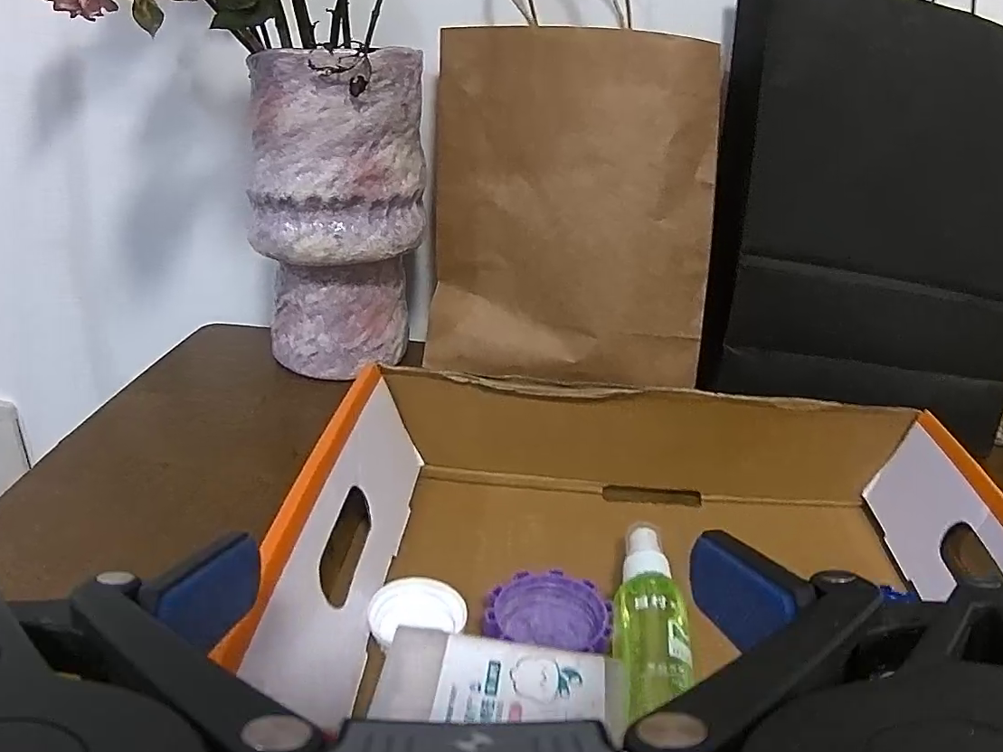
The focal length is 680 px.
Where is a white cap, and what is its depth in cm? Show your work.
Position in the image: (414, 602)
Opposite edges: (368, 620), (462, 597)
Size in the image = sqrt((462 - 368)^2 + (620 - 597)^2) = 97 px
Physical size: about 4.1 cm
Depth = focal length * physical size / size in the image = 680 * 4.1 / 97 = 28.7 cm
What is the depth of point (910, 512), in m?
0.319
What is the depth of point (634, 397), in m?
0.356
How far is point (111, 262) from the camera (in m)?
0.614
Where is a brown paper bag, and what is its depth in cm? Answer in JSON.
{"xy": [574, 141], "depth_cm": 44.7}
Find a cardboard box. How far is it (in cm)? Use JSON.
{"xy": [479, 479], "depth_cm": 38.3}
